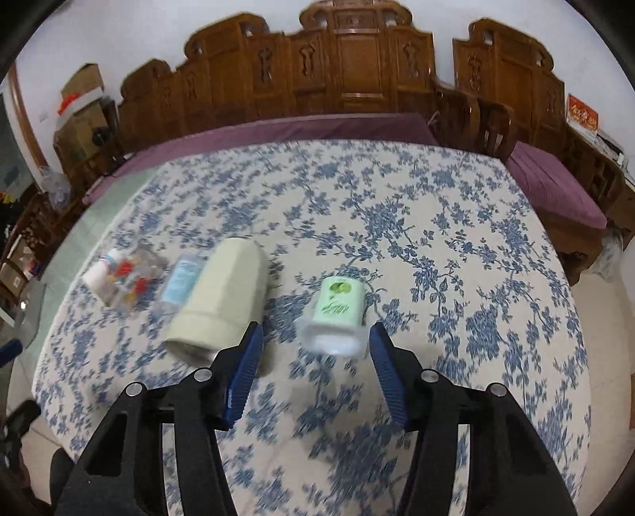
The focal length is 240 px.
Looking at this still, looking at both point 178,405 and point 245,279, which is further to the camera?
point 245,279

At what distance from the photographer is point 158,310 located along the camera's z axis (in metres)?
0.292

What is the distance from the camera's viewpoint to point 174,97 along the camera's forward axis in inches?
41.32

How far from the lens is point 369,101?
92.4cm

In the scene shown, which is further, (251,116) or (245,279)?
(251,116)

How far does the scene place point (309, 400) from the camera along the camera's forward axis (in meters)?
0.208

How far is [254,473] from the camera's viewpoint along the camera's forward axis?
163mm

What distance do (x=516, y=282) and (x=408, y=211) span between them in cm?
19.5

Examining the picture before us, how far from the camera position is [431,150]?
1.558 feet

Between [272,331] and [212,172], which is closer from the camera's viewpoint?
[272,331]

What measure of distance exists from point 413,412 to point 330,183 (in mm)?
405

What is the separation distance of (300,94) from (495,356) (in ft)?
4.084

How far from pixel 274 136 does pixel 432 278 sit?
0.893m

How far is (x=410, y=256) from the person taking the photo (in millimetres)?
298

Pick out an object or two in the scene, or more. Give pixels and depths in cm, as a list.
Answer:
- green-labelled cup [337,316]: 20.4 cm
- tumbler [222,304]: 19.4 cm

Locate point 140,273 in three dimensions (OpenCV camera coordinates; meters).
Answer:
(-0.257, 0.008, 0.290)

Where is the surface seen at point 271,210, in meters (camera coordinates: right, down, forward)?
(-0.073, -0.093, 0.389)

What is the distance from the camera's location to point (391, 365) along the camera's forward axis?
0.293 ft
